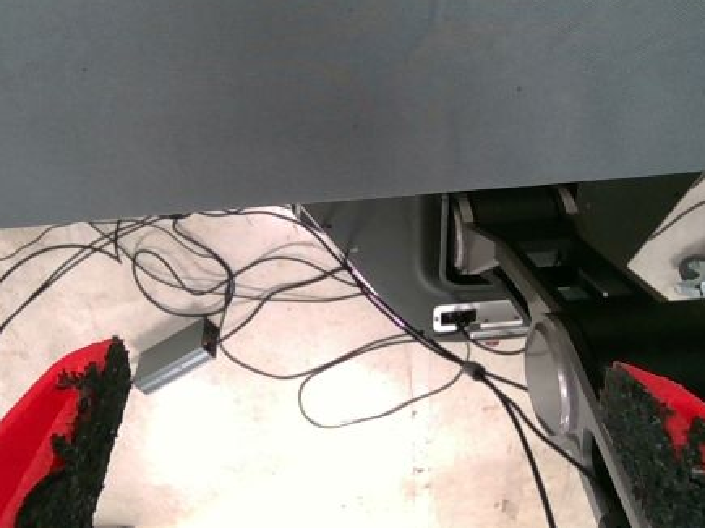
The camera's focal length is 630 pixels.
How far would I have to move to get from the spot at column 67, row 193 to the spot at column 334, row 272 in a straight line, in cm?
112.1 centimetres

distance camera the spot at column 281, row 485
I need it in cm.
181.2 centimetres

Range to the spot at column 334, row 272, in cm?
136.0 centimetres

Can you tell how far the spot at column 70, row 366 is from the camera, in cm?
8.1 centimetres

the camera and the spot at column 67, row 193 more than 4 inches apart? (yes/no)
Yes

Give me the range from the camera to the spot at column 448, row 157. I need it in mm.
250 millimetres

